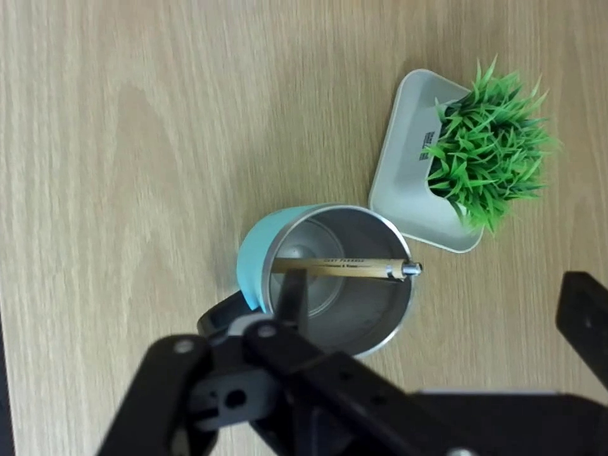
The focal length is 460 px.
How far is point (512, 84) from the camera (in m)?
0.328
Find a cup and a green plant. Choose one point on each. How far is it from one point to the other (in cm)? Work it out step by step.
Cup: pixel (356, 306), depth ≈ 30.8 cm
Green plant: pixel (486, 152), depth ≈ 32.1 cm
Offset across the image ≈ 13.7 cm
Depth offset = 32.1 − 30.8 = 1.3 cm
Straight-line distance = √(offset across the image² + depth offset²) = √(13.7² + 1.3²) = 13.8 cm
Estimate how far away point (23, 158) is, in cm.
28.9
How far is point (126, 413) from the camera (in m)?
0.087
